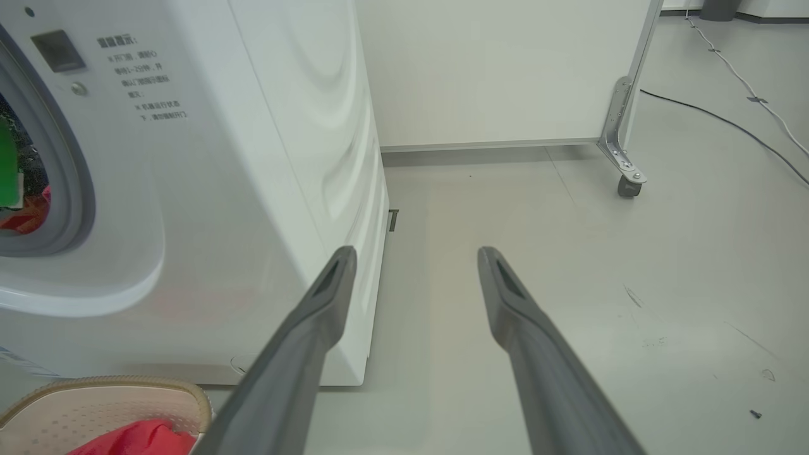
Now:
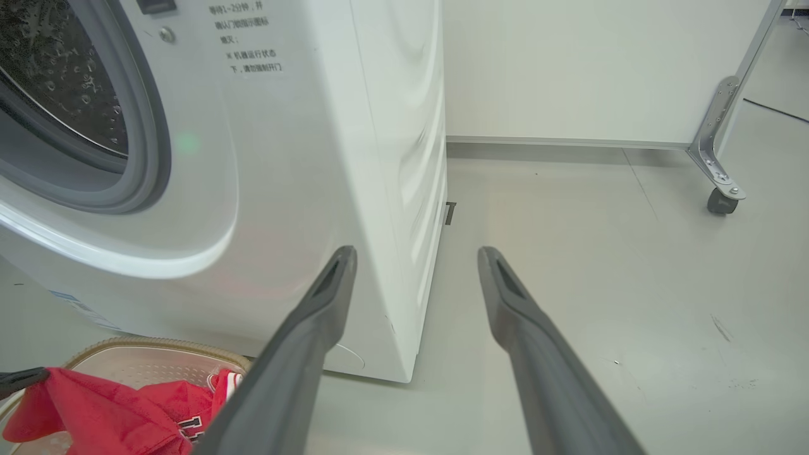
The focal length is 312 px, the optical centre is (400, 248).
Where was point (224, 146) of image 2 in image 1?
[144, 184]
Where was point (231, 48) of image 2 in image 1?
[138, 101]
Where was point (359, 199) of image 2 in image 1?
[280, 221]
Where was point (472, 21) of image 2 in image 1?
[393, 39]
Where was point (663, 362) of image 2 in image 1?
[588, 333]
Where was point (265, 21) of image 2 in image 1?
[166, 79]
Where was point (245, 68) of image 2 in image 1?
[153, 117]
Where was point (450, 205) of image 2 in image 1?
[393, 212]
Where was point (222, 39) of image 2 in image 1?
[130, 94]
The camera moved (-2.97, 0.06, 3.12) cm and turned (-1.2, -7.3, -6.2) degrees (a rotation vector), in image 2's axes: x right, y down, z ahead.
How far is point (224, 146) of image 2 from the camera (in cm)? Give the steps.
Same point in image 1: (144, 184)
Lens distortion: small
With the camera's turn undone = (144, 184) rotated by (1.2, 7.3, 6.2) degrees = (211, 160)
Shift in y = 160 − 146 = 14 px
Pixels from centre = 160 − 248 = -88 px
Depth = (focal length × move down − pixels from centre × move ahead) ÷ shift = (312 × 0.06 − (-88) × 3.12) ÷ 14 = (18.72 − (-274.56)) ÷ 14 = 293.28 ÷ 14 = 20.9 cm
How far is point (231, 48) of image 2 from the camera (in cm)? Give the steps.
Same point in image 1: (138, 101)
Lens distortion: small
With the camera's turn undone = (138, 101) rotated by (1.2, 7.3, 6.2) degrees = (213, 83)
Shift in y = 83 − 48 = 35 px
Pixels from centre = 83 − 248 = -165 px
Depth = (focal length × move down − pixels from centre × move ahead) ÷ shift = (312 × 0.06 − (-165) × 3.12) ÷ 35 = (18.72 − (-514.8)) ÷ 35 = 533.52 ÷ 35 = 15.2 cm
